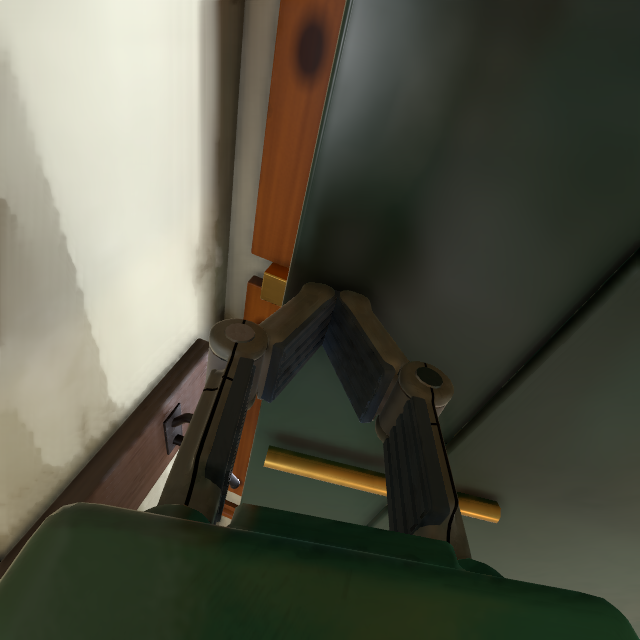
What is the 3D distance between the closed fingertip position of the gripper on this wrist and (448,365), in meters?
0.057

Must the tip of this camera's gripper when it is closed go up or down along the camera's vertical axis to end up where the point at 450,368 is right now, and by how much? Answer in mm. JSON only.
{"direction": "down", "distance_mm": 18}

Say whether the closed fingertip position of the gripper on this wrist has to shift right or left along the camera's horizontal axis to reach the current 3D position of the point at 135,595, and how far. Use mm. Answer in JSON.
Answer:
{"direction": "left", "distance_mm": 20}

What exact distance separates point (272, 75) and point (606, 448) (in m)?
0.267

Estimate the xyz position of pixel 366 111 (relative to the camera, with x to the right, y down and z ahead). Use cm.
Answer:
(1.2, -5.4, 9.1)

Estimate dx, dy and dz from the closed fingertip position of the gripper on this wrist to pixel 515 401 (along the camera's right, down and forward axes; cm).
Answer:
(7.8, 3.2, 2.1)

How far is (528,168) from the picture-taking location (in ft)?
0.311

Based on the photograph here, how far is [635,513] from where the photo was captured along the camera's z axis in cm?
19.5

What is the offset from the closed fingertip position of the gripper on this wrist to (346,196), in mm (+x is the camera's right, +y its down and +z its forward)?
(5, -39, -20)

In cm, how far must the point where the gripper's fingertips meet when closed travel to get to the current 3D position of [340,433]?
9.0

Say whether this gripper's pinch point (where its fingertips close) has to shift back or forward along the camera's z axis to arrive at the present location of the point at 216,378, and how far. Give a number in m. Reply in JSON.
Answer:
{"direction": "back", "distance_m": 0.041}

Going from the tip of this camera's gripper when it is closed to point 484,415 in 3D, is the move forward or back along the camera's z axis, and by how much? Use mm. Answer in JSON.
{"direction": "forward", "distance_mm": 31}

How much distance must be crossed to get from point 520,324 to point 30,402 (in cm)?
22.0

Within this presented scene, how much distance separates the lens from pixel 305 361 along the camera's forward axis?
11.9 cm

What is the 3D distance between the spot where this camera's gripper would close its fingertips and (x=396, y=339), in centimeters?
3.2

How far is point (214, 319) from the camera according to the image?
35.9 centimetres

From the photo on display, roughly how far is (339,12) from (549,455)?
0.819 feet

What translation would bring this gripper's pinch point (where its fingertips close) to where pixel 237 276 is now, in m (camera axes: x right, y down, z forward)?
(-0.083, -0.044, 0.216)

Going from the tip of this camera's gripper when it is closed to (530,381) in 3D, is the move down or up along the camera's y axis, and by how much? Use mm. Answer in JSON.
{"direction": "down", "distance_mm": 22}

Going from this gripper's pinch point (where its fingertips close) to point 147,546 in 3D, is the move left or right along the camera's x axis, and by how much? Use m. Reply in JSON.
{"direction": "left", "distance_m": 0.021}
